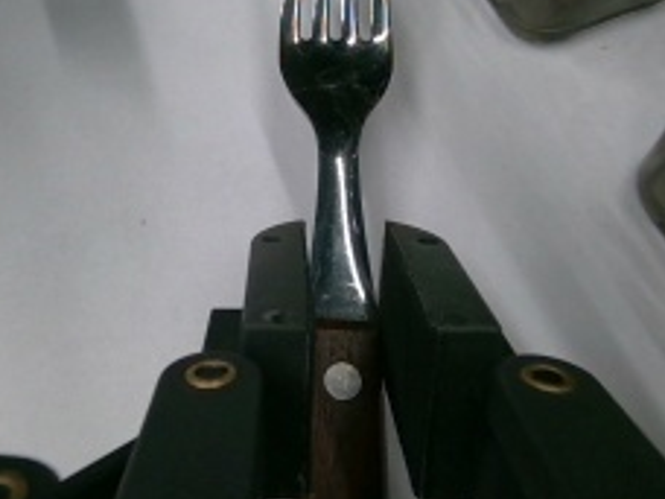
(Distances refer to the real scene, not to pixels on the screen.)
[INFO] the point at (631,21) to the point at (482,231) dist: 6.9 cm
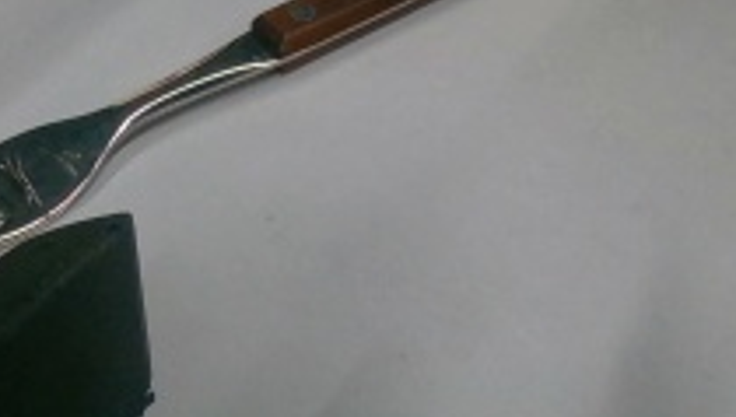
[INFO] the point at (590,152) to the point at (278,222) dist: 7.2 cm
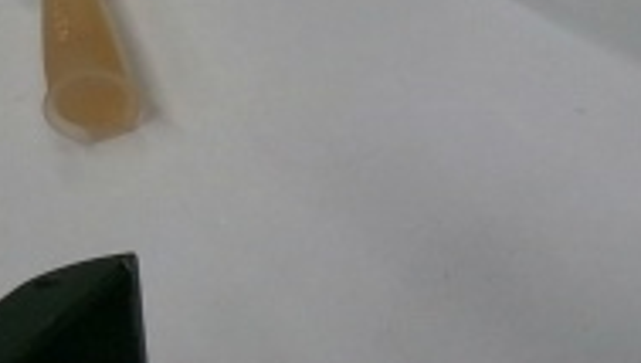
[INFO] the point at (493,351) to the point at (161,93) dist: 11.1 cm
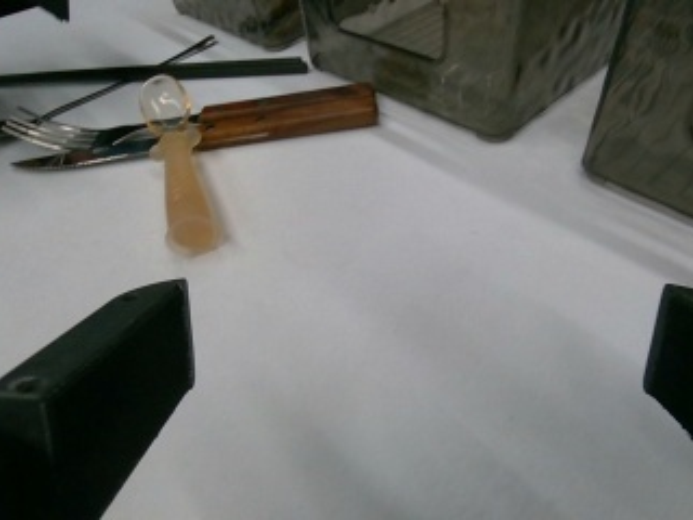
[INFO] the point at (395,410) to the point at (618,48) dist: 14.7 cm
